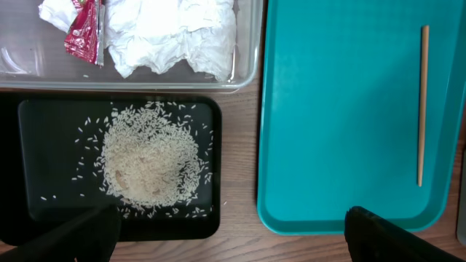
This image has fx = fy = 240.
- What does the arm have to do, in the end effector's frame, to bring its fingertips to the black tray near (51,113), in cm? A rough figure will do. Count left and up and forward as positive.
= [24, -4, 21]
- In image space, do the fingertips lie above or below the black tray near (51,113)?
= below
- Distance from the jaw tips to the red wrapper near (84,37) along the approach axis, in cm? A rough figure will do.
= 20
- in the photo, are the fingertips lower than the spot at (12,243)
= no
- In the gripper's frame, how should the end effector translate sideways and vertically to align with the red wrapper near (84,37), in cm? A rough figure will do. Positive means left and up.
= [16, 5]
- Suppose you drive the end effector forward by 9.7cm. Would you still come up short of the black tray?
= yes
